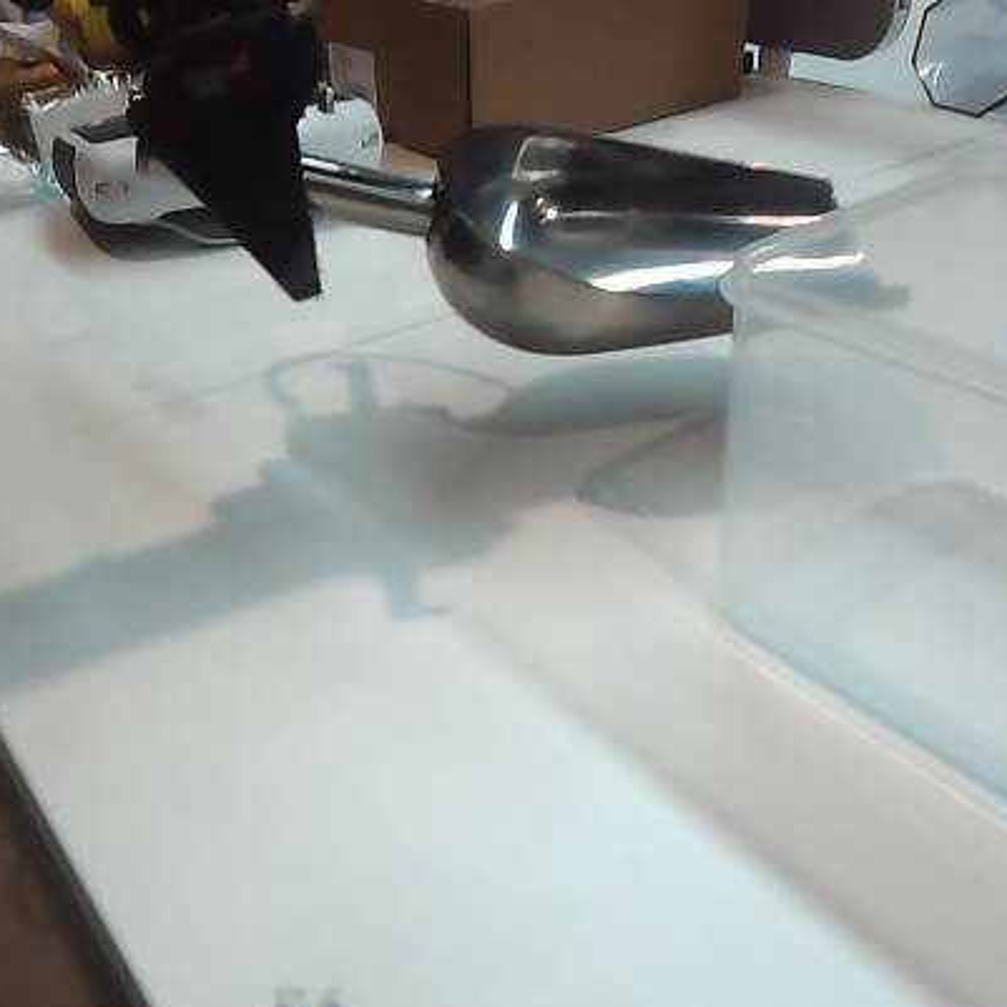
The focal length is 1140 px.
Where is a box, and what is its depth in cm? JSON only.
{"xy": [958, 470], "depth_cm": 27.0}
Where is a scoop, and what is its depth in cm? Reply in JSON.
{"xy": [573, 244], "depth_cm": 37.1}
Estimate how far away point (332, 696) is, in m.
0.325
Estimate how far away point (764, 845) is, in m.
0.271
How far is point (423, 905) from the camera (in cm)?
26.4
